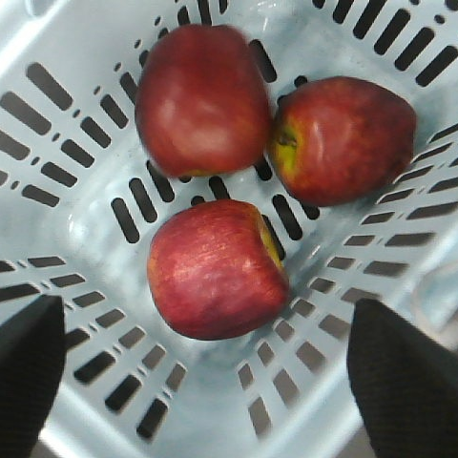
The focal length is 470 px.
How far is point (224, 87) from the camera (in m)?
0.239
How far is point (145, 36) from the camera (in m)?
0.250
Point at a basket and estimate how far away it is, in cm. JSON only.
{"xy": [36, 193], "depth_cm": 28.0}
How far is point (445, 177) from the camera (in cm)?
23.7
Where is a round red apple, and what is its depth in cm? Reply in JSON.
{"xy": [202, 99], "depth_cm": 23.5}
